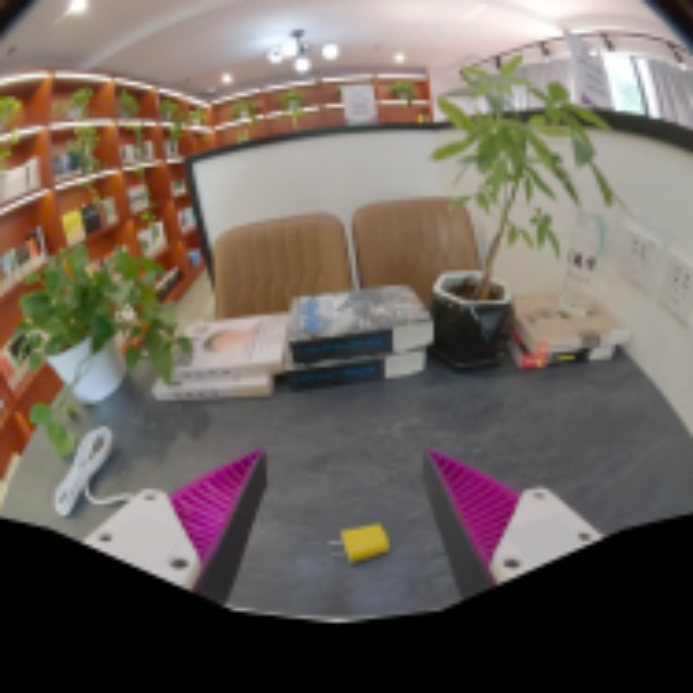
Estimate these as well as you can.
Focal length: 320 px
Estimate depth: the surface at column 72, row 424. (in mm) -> About 433 millimeters from the camera.
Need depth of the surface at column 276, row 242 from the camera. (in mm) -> Depth: 889 millimeters.
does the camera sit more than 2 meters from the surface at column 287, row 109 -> Yes.
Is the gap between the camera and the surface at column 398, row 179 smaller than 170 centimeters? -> Yes.
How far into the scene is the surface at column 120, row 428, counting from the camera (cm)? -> Depth: 43.0 centimeters.
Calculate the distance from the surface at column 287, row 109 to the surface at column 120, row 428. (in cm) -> They're about 479.6 centimeters apart.
